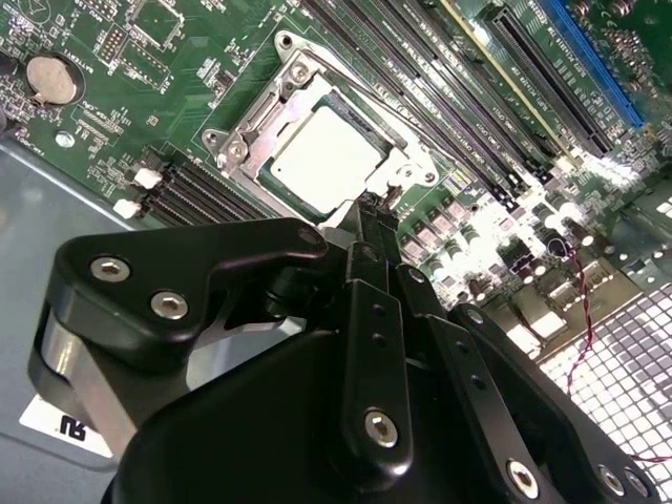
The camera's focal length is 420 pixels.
The actual distance between the surface at <477, 329> and the surface at <70, 485> is close to 0.132 m.
Looking through the camera, the surface at <424, 62> is about 0.183 m away.
The distance between the lens and the surface at <119, 423> is 0.066 m.
Between the surface at <202, 29> and the surface at <594, 395>, the object deeper in the scene is the surface at <594, 395>.
